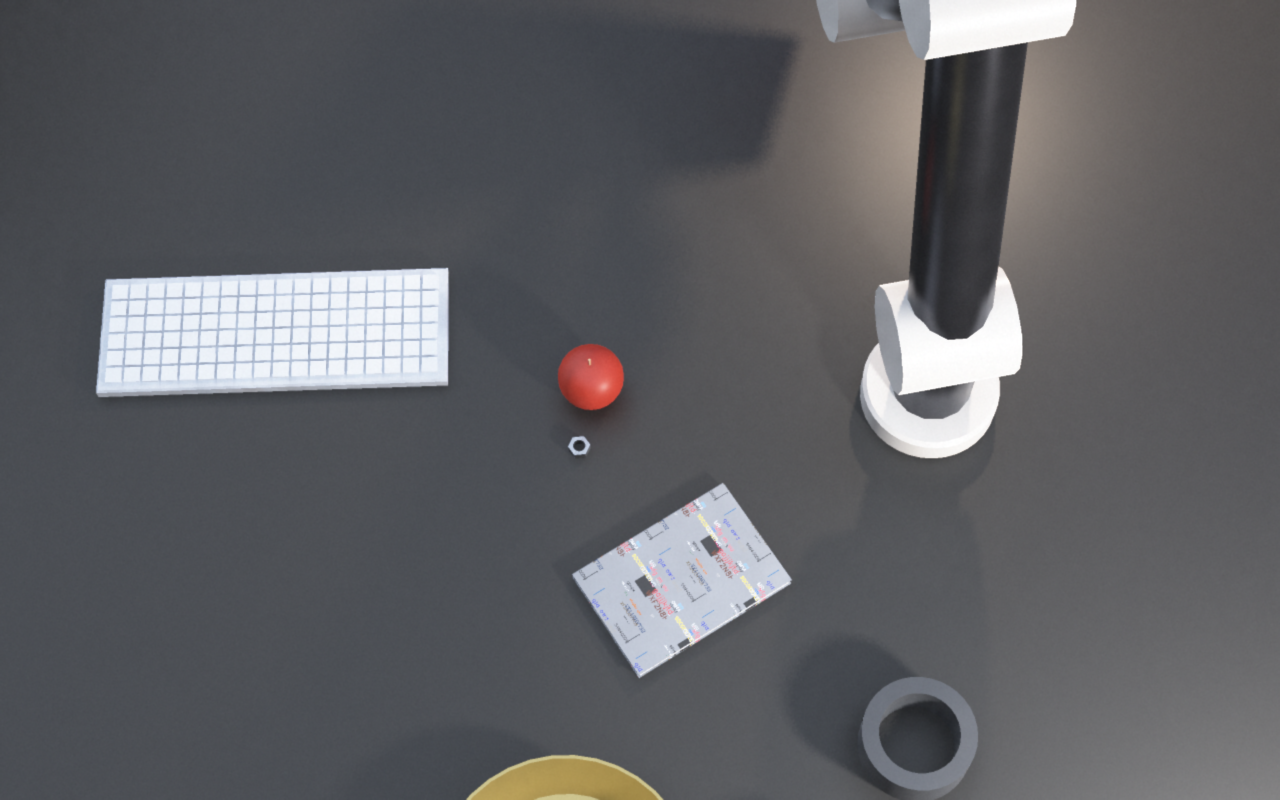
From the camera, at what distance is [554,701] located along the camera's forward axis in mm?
1966

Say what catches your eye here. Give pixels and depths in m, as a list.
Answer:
- book (681, 579): 2.002 m
- nut (576, 442): 2.069 m

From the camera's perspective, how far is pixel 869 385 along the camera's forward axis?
2.058 m

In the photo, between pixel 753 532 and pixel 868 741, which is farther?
pixel 753 532

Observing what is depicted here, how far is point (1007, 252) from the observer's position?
2157mm

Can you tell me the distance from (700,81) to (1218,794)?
3.024 ft

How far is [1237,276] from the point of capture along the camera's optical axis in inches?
84.35

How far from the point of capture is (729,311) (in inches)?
83.95

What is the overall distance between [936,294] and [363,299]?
61.8 cm

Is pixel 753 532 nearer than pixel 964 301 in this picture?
No

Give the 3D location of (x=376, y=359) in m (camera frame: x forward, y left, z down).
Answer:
(2.096, 0.270, -0.041)

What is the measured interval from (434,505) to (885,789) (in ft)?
1.717

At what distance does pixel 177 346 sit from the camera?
2.105 meters

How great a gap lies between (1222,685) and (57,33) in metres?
1.422

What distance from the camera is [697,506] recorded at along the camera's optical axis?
6.670 feet

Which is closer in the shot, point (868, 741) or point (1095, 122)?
point (868, 741)

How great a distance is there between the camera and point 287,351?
2.101m

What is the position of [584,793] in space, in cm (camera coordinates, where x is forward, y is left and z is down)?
(192.3, 5.2, 36.9)
